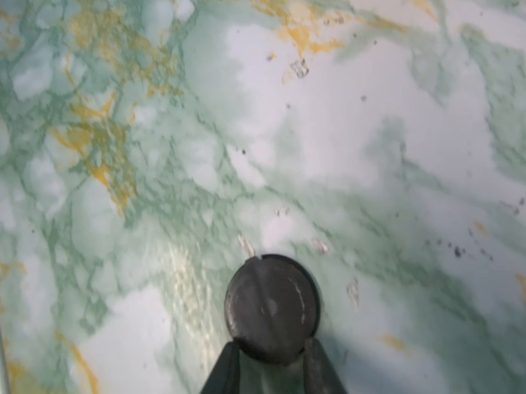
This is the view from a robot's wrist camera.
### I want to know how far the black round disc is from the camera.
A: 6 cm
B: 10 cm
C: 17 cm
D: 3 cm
B

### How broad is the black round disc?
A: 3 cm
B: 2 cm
A

